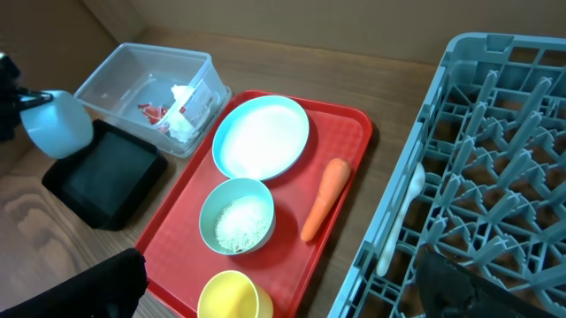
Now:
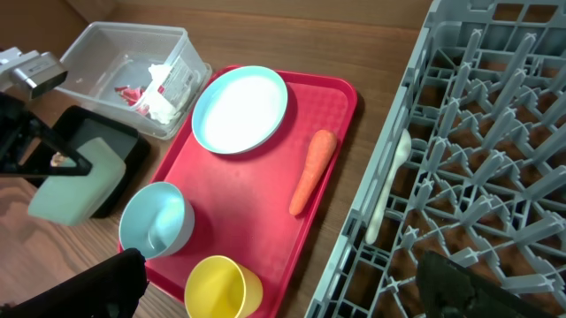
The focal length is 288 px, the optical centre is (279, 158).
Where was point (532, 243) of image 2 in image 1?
[550, 288]
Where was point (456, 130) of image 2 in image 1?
[471, 166]
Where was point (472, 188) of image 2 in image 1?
[486, 226]
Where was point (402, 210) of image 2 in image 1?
[414, 244]
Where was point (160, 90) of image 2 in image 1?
[182, 110]
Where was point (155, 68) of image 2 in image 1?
[177, 89]
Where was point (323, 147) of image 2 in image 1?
[336, 175]
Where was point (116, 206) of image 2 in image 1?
[130, 220]
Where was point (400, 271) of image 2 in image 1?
[410, 307]
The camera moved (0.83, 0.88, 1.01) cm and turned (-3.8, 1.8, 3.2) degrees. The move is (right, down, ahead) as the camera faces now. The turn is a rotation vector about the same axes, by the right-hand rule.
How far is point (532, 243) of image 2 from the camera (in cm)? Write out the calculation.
Match in image 1: (550, 288)
Lens distortion: small
Corrected for the turn = (550, 288) rotated by (3.8, -1.8, -3.2) degrees = (533, 248)
Shift in y = 248 - 243 = 5 px, too small to triangulate
Estimated depth ≈ 29.6 cm
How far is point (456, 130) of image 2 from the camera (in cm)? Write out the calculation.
Match in image 1: (471, 166)
Lens distortion: small
Corrected for the turn = (471, 166) rotated by (3.8, -1.8, -3.2) degrees = (458, 137)
Shift in y = 137 - 130 = 7 px, too small to triangulate
Estimated depth ≈ 37.8 cm
